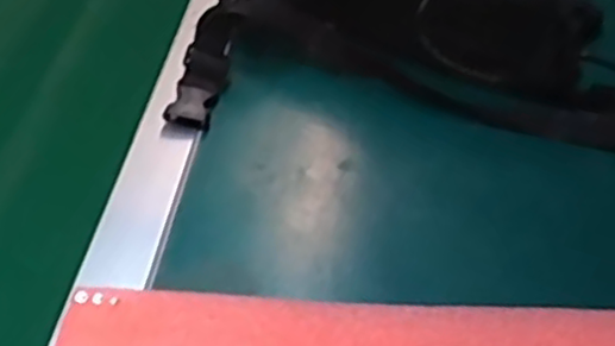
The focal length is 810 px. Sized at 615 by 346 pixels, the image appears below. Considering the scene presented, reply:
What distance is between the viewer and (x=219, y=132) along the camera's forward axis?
1.816 ft

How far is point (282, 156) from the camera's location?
0.527 metres

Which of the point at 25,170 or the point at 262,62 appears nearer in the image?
the point at 262,62

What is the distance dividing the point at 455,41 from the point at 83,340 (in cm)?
31.7

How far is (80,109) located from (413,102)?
2.028 ft

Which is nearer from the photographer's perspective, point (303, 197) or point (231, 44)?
point (303, 197)

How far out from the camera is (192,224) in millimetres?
496

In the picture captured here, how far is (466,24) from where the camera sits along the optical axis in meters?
0.550

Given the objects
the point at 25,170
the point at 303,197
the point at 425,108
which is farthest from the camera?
the point at 25,170

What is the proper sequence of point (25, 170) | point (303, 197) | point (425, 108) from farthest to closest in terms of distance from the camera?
point (25, 170)
point (425, 108)
point (303, 197)

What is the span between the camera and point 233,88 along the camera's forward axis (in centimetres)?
59.5

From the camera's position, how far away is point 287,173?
51.7 centimetres

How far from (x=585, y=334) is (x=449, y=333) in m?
0.073

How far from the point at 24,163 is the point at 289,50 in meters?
0.672

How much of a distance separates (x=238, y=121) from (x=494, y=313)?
0.227 metres

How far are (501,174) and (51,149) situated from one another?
0.721 meters

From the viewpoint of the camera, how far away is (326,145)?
0.538m

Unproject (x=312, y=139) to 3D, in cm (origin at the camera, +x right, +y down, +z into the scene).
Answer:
(0.3, -2.2, 53.8)

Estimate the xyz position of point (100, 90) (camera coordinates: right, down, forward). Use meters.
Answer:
(-0.269, -0.108, 1.078)

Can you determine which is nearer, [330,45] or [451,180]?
[451,180]

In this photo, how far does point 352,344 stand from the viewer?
16.54 inches

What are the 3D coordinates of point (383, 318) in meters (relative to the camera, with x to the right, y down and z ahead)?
(0.041, 0.077, 0.432)

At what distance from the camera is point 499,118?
0.563 m
